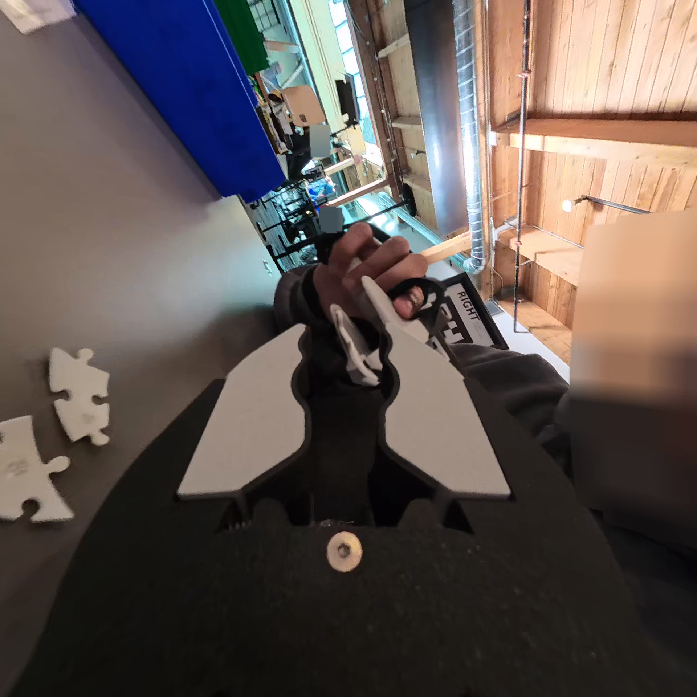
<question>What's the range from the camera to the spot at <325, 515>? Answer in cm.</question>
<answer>29.1 cm from the camera.</answer>
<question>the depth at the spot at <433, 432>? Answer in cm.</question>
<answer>Its depth is about 7.5 cm.</answer>
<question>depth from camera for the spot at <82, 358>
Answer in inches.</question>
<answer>I'd estimate 5.3 in.</answer>
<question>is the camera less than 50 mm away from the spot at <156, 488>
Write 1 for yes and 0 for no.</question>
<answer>0</answer>
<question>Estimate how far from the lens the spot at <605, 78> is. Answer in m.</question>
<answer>2.476 m.</answer>
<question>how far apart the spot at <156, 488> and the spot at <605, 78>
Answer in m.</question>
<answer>Looks like 4.014 m.</answer>
